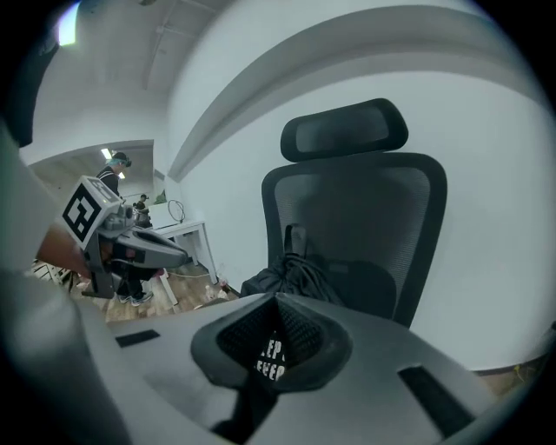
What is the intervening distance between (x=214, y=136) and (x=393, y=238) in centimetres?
111.4

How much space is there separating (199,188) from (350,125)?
123.1cm

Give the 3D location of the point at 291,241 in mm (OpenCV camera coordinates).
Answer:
(35, 49, 362)

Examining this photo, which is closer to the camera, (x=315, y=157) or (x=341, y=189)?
(x=341, y=189)

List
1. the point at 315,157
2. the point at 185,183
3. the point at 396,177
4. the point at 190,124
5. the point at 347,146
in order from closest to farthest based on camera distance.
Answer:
the point at 396,177 < the point at 347,146 < the point at 315,157 < the point at 190,124 < the point at 185,183

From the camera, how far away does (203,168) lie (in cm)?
95.6

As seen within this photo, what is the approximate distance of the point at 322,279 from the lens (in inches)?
10.66

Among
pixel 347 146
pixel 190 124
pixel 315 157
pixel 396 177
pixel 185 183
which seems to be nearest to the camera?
pixel 396 177

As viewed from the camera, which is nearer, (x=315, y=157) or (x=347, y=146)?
(x=347, y=146)

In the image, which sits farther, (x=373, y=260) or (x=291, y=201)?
(x=291, y=201)

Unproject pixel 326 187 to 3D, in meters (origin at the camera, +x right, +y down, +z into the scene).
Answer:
(0.129, -0.099, 0.340)

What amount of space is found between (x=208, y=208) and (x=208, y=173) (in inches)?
11.55

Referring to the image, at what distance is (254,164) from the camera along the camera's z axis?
60.5 cm

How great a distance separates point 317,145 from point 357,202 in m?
0.201

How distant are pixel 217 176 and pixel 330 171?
78.6cm

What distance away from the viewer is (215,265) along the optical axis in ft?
4.164

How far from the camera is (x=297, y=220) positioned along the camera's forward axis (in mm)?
392

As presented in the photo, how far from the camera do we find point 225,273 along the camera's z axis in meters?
1.144

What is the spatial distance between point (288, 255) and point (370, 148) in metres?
0.351

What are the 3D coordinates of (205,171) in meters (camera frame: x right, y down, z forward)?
(-0.598, -0.424, 0.946)

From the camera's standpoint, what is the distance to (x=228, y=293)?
3.732ft

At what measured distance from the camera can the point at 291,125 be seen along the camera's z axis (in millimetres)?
359

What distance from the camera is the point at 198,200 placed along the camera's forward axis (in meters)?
1.153
